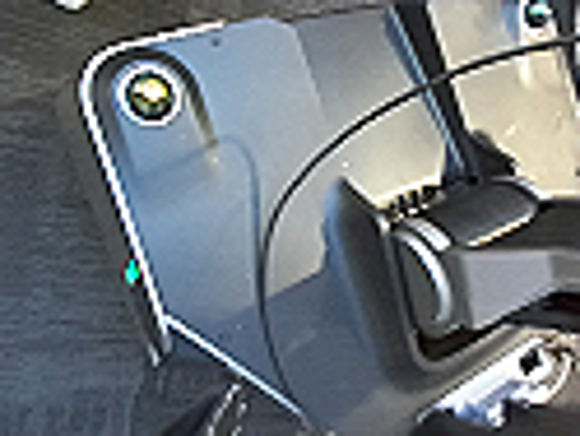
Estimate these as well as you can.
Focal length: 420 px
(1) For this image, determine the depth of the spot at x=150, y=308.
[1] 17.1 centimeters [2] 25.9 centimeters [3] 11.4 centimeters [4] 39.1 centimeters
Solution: 4
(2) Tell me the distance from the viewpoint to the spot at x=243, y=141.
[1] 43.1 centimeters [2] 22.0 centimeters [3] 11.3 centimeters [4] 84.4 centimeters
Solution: 1
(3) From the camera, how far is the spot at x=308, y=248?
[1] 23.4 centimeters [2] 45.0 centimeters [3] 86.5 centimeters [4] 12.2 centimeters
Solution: 2
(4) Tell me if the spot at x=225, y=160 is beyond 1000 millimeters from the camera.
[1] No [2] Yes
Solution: 1
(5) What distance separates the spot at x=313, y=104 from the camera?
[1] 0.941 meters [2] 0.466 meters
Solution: 2
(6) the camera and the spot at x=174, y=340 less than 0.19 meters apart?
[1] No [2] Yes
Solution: 1
